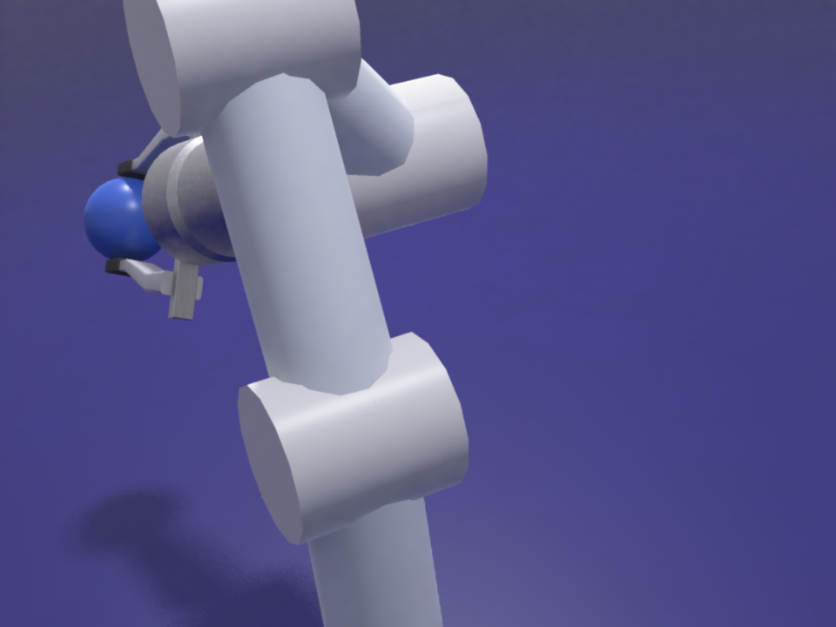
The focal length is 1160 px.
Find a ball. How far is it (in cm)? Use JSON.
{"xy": [119, 221], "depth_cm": 68.2}
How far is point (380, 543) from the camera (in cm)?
41.4
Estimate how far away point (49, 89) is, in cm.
216.2
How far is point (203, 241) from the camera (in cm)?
58.6
